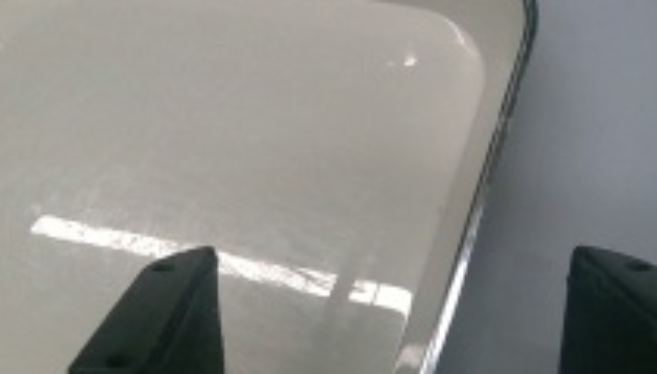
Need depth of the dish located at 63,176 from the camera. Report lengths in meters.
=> about 0.153 metres
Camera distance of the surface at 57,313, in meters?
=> about 0.134 metres
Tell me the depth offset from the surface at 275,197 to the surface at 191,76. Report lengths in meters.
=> about 0.022 metres
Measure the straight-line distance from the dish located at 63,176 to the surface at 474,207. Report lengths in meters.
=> about 0.092 metres
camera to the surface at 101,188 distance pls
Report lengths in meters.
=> about 0.149 metres
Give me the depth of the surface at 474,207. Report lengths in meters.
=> about 0.119 metres
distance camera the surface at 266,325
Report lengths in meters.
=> about 0.125 metres
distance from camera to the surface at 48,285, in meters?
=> about 0.138 metres
